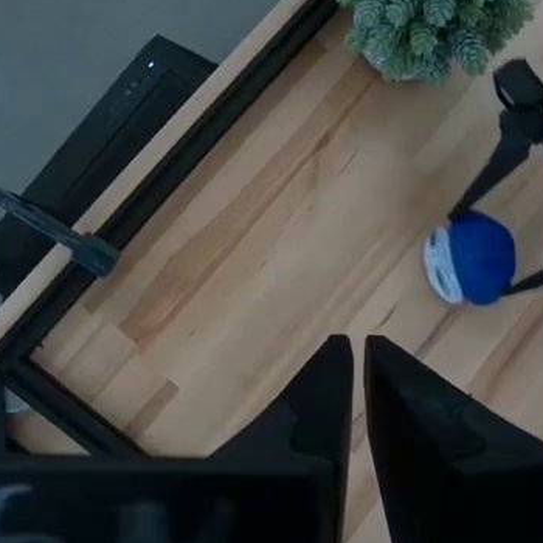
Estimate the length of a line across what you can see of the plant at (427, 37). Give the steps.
Real size ≈ 12.2 cm
Edge pixels: (346, 37), (509, 37)
Size in pixels = 509 − 346 = 163 px
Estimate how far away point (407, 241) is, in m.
0.433
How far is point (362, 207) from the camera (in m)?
0.430
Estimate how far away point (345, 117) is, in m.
0.431
